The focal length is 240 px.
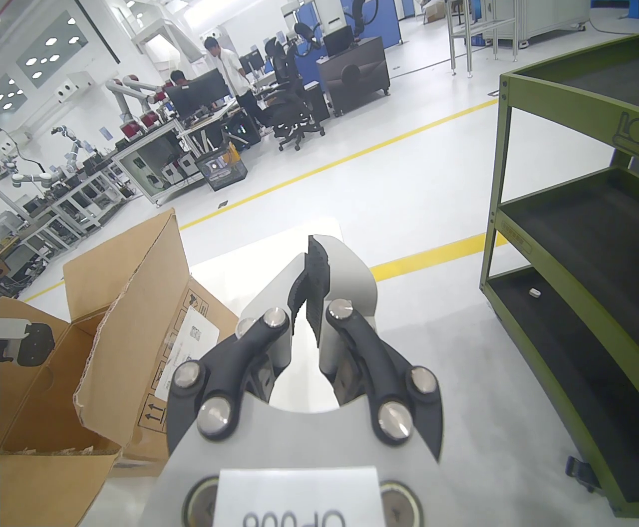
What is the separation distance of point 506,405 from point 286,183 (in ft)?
6.223

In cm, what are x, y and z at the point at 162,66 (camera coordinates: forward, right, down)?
(309.4, -198.9, -261.9)

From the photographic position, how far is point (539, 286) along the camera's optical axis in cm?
61.3

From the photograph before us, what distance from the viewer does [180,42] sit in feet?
10.032

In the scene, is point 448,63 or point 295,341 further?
point 448,63

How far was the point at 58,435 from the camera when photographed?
0.967ft

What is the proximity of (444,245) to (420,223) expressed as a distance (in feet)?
0.610

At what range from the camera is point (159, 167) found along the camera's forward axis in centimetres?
306.3

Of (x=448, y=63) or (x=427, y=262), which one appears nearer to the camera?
(x=427, y=262)

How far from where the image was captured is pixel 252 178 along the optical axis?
239.0 cm

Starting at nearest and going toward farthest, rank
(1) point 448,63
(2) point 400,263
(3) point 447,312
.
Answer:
(3) point 447,312 → (2) point 400,263 → (1) point 448,63

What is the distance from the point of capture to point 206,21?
333.6 cm

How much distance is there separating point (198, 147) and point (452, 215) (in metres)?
2.736

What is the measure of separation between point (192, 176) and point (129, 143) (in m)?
0.820

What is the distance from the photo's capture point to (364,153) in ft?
5.937

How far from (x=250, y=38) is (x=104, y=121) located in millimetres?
2860

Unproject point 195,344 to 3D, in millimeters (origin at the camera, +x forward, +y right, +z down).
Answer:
(328, -156, 120)

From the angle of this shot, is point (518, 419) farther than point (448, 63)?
No

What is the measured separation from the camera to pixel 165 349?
0.281 metres

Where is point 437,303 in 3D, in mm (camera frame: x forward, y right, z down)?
(887, 482, 173)

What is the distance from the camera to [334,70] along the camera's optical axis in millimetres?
2416

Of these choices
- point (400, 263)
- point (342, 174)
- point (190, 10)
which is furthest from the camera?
point (190, 10)

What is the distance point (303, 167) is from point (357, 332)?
2.156 m
